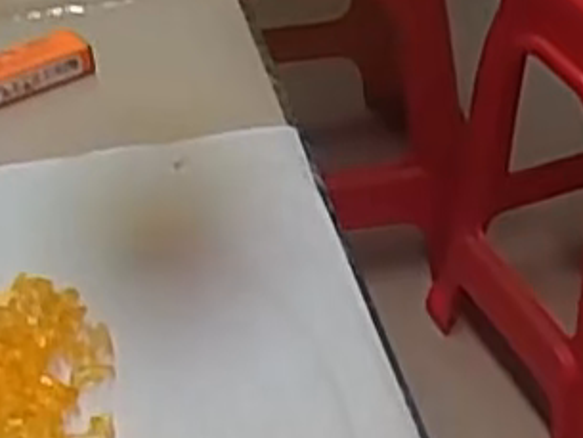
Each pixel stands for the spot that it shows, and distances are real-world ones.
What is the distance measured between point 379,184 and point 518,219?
0.573ft

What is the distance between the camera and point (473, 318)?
1365 millimetres

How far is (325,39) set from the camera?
1662 mm

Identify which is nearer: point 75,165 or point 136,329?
point 136,329

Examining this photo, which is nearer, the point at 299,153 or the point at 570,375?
the point at 299,153

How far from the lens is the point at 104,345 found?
0.37 metres

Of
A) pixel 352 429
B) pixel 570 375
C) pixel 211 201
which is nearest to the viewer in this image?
pixel 352 429

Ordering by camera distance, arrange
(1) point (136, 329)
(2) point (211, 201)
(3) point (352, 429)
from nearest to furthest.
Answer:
(3) point (352, 429), (1) point (136, 329), (2) point (211, 201)

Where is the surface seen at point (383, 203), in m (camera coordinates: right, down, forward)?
(0.104, -0.017, 1.398)

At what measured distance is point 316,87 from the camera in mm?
1754

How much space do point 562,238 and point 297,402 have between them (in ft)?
3.84

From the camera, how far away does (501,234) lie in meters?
1.43

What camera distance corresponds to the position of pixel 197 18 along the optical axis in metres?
0.54

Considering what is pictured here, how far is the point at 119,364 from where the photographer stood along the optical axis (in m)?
0.36

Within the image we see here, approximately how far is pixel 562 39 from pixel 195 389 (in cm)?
79.8

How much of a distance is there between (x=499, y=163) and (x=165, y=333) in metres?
1.03

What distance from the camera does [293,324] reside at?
378 millimetres

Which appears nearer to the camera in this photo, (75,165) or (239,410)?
(239,410)

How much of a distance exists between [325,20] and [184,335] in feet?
4.16

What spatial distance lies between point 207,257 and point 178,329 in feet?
0.12

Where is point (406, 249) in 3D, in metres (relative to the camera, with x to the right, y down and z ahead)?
(0.134, 0.036, 1.435)

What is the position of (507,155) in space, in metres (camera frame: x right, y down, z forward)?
(0.238, -0.070, 1.355)

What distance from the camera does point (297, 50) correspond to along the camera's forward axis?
1.67 meters
